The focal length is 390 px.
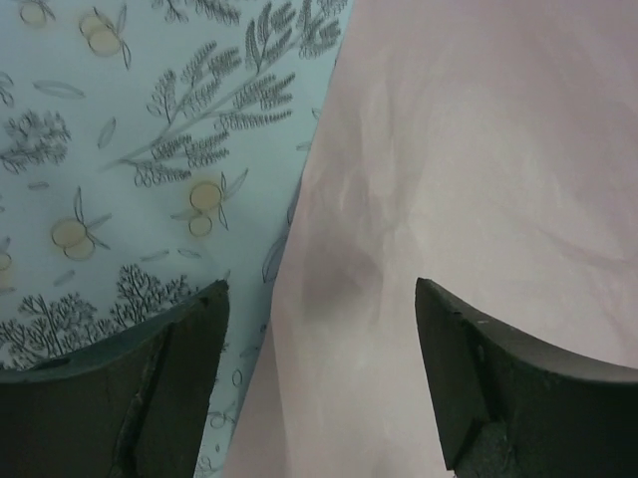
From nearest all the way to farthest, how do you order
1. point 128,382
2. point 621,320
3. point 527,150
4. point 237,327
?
point 128,382 < point 237,327 < point 527,150 < point 621,320

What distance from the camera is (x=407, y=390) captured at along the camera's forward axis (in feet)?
0.61

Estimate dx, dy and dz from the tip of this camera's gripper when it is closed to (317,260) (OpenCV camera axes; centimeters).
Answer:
(-0.1, -1.1, 1.2)

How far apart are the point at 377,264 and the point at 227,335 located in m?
0.07

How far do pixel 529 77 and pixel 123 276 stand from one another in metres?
0.19

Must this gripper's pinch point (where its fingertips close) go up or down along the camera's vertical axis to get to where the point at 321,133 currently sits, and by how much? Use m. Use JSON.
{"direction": "up", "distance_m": 0.061}

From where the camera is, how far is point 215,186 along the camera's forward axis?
0.15 metres

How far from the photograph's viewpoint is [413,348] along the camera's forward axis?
182 millimetres

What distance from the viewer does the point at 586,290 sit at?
8.24 inches

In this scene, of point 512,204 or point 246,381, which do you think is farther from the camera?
point 512,204

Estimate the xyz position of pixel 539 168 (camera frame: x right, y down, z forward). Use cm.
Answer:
(10.3, -3.4, 18.7)

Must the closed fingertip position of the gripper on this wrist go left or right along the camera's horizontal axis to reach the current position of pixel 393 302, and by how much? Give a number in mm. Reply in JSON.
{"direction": "right", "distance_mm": 33}

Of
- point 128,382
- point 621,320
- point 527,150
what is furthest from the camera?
point 621,320

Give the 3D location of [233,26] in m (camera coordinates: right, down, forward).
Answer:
(-0.033, -0.077, 0.139)

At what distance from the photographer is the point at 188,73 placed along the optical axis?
0.14m

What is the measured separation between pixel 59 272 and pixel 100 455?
0.09 meters

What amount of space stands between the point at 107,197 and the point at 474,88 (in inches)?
6.07

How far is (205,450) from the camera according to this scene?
16.1 cm

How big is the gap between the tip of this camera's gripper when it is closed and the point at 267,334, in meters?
0.03

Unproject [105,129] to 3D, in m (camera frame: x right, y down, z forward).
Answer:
(-0.075, -0.038, 0.132)

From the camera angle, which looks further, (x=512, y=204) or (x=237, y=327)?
(x=512, y=204)

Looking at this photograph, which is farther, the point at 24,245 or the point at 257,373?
the point at 257,373

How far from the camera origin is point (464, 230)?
7.09 inches

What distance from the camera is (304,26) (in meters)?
0.15

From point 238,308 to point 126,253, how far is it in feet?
0.15

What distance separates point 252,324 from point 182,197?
0.186 ft

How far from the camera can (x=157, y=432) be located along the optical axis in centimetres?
8.7
